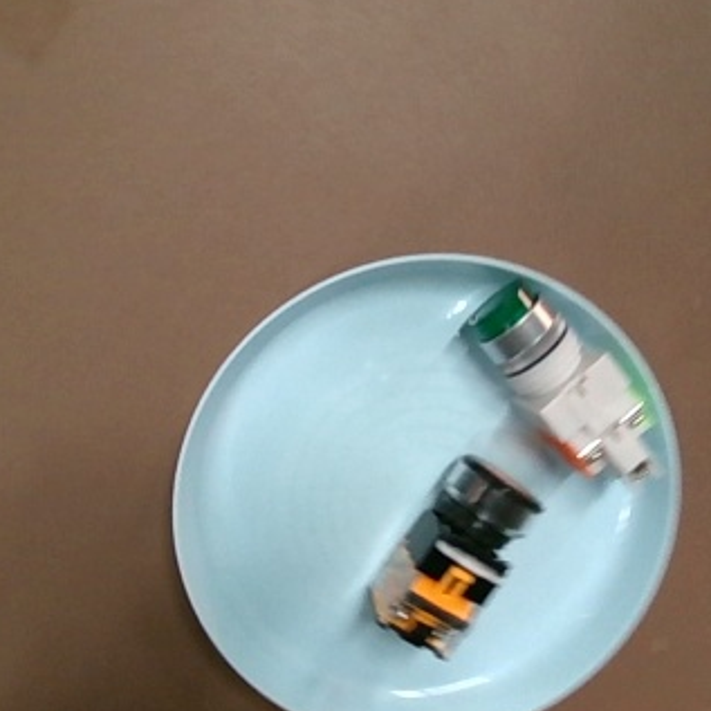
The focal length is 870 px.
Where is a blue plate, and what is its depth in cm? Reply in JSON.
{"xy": [333, 420], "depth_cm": 31.6}
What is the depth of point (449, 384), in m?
0.32
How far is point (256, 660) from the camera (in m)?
0.33
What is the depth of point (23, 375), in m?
0.30
